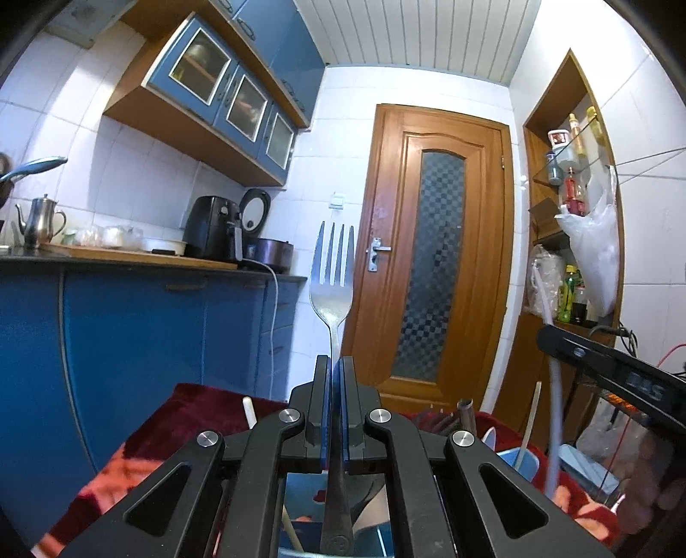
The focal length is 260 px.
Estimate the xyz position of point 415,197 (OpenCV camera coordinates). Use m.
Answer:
(0.424, -0.519, 1.328)

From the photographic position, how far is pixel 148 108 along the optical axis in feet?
1.871

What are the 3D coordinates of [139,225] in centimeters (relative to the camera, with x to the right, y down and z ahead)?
(-84.8, -29.2, 87.9)

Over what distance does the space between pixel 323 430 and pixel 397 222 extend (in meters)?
1.383

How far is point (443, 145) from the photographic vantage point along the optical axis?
4.201 feet

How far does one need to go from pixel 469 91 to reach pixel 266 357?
81.68 inches

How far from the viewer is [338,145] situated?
1.438 m

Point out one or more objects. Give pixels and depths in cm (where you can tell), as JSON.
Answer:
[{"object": "steel fork", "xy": [332, 302], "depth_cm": 14.1}, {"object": "light blue utensil box", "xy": [525, 462]}, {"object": "wooden door", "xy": [432, 258], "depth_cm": 132.7}]

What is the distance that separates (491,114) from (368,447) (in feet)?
6.323

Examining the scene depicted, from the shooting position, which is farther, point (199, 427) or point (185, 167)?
point (185, 167)

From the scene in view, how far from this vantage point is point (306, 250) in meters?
1.496

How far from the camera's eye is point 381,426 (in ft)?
0.240

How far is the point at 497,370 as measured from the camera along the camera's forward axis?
1240mm

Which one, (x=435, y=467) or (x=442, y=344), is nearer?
(x=435, y=467)

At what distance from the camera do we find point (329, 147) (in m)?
1.450

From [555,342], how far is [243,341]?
40.26 inches

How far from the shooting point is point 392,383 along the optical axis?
54.26 inches

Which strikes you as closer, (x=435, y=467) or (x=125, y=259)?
(x=435, y=467)
